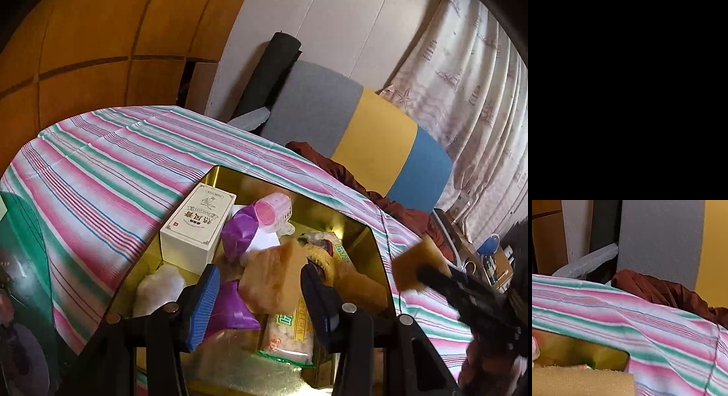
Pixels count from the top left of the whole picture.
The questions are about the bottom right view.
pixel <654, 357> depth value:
31.2 cm
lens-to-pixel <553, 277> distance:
59.4 cm
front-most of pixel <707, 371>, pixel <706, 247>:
Pixel <707, 371>
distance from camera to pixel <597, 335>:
36.7 cm
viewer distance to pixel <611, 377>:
11.3 cm
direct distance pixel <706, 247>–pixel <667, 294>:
42.3 cm
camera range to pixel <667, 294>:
57.1 cm
